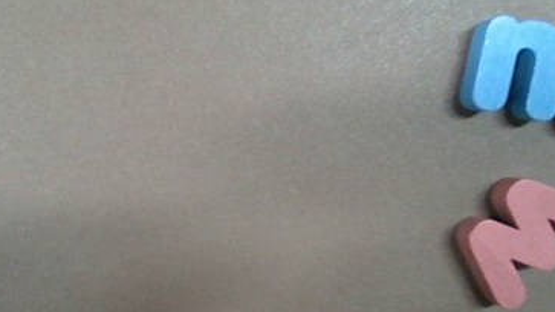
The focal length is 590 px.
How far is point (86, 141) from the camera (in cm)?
15.4
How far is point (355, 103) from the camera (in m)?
0.154
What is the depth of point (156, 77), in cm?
15.3
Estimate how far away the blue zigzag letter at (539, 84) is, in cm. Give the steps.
Real size: about 2.4 cm
Endpoints: (533, 120), (551, 25)
Size in pixels = sqrt((551 - 533)^2 + (120 - 25)^2) = 97 px
Depth = focal length * real size / size in pixels = 590 * 2.4 / 97 = 14.6 cm
